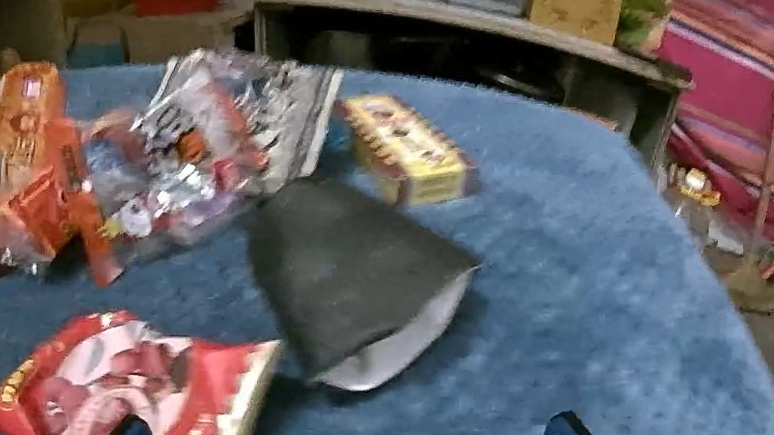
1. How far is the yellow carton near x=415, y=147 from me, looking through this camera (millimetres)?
306 millimetres
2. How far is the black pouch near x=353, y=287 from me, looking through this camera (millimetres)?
170 millimetres
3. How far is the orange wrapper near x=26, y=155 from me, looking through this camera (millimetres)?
246 millimetres
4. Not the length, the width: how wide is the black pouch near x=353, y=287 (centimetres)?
8.9 centimetres
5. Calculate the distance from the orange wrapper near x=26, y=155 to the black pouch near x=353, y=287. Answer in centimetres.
23.2 centimetres
